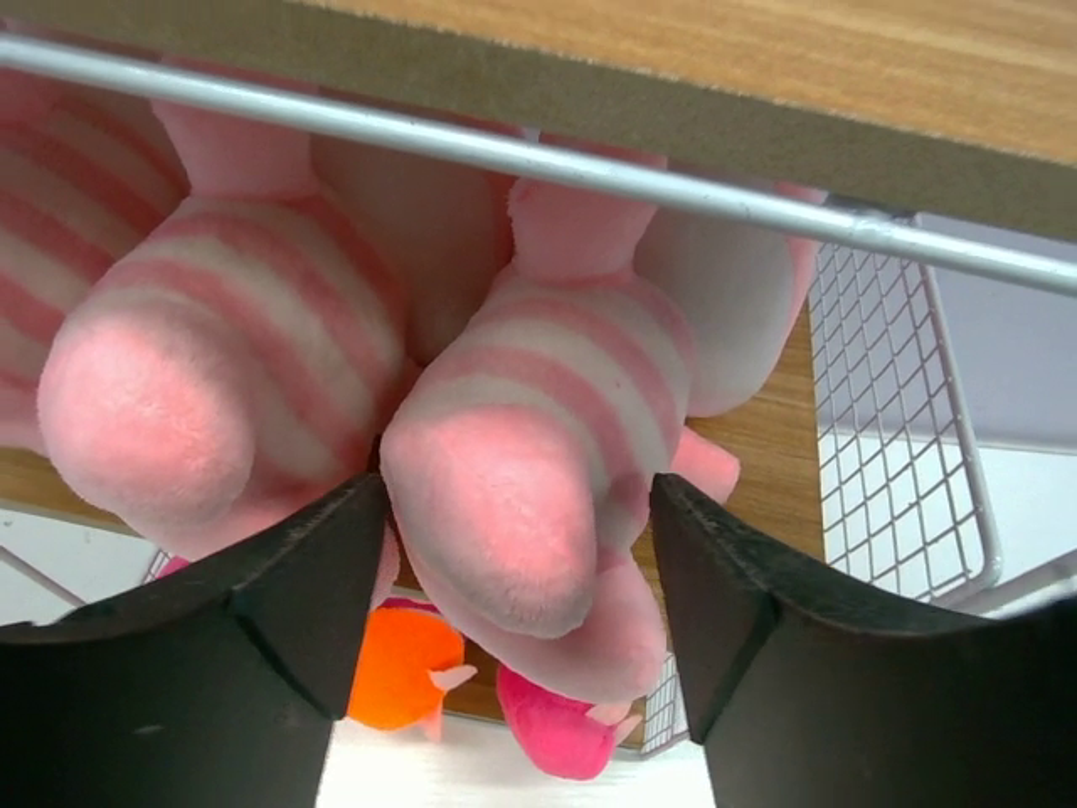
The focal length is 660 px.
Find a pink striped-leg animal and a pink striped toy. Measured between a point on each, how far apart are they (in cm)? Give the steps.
Pink striped-leg animal: pixel (525, 446), depth ≈ 12.0 cm
Pink striped toy: pixel (222, 379), depth ≈ 12.5 cm
Offset in the image plane ≈ 5.9 cm
Depth offset = 12.5 - 12.0 = 0.5 cm
Straight-line distance = √(offset in the image plane² + depth offset²) = √(5.9² + 0.5²) = 5.9 cm
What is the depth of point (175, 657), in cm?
6.6
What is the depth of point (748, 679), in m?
0.082
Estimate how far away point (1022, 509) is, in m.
0.532
